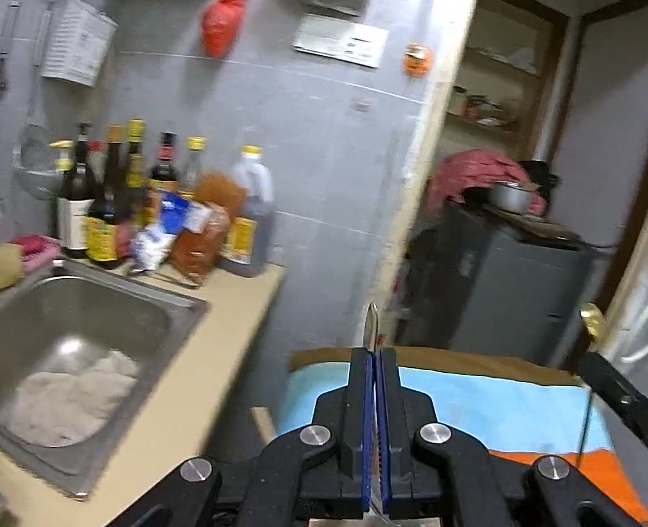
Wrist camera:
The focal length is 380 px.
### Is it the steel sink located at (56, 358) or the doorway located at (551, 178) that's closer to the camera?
The steel sink

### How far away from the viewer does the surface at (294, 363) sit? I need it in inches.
23.4 inches

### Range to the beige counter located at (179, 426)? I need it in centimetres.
38.9 centimetres

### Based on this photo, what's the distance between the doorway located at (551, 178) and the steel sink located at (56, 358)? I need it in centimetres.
205.2 centimetres

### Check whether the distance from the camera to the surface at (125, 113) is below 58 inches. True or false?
True

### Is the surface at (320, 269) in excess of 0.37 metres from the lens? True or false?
True

